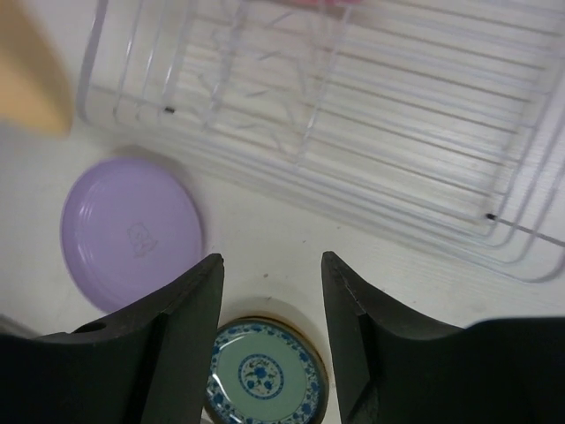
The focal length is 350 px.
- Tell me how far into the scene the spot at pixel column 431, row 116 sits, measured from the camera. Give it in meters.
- About 0.335 meters.
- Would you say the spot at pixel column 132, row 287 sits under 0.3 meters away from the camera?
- No.
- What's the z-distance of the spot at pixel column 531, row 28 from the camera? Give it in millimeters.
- About 308 millimeters.
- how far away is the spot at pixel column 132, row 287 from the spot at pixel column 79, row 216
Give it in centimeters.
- About 11.7 centimeters.
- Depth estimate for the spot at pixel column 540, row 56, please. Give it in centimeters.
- About 30.8 centimeters.
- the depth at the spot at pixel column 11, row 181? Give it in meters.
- About 0.477 meters.
